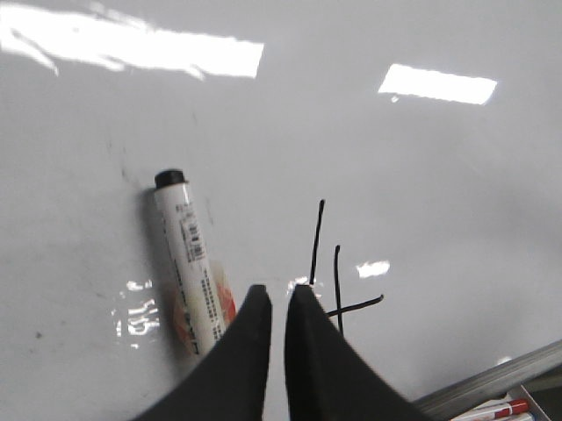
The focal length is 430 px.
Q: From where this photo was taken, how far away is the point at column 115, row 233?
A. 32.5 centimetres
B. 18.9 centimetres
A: B
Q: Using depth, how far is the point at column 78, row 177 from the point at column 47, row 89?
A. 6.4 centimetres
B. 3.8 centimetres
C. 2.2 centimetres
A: B
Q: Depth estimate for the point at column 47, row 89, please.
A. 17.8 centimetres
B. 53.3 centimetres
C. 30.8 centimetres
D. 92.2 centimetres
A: A
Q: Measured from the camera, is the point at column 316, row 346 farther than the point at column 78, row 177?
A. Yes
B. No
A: B
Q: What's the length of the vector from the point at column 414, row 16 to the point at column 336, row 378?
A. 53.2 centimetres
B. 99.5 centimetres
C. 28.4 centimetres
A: C
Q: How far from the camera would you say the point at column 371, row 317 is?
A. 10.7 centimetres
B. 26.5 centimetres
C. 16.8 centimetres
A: B
